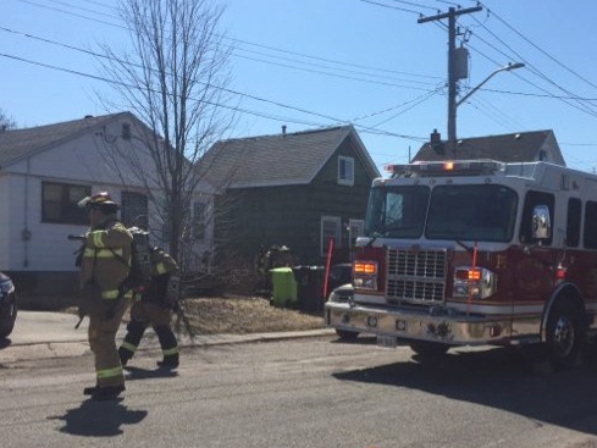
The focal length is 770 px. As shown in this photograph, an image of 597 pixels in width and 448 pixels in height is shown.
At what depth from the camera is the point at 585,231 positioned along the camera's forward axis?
10.4 m

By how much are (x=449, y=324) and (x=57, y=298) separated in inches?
499

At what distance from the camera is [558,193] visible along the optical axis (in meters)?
9.81

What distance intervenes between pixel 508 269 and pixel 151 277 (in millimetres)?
4217

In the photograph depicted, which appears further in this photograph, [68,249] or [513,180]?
[68,249]

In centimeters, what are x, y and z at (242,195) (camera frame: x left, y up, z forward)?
(217, 108, 3005)

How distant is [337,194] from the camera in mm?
30061

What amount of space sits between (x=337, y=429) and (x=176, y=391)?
7.00 ft

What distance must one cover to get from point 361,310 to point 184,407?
3.13 metres

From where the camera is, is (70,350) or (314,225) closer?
(70,350)

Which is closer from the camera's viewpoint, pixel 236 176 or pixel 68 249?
pixel 68 249

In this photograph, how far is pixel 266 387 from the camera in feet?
27.2

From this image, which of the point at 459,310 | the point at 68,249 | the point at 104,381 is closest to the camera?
the point at 104,381

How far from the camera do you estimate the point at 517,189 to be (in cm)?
911

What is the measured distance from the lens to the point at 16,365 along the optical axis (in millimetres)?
9738

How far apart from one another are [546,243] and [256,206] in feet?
68.9

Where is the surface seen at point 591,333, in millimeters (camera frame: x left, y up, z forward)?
(-4030, -1512, 10624)

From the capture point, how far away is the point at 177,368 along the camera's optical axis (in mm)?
9697

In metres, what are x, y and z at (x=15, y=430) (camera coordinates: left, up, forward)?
(2.22, -1.62, 6.01)

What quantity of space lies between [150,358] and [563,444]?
19.5ft

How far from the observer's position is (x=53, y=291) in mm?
20587

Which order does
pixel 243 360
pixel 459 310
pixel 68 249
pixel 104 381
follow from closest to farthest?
pixel 104 381 < pixel 459 310 < pixel 243 360 < pixel 68 249

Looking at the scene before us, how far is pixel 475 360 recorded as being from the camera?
11.0 meters
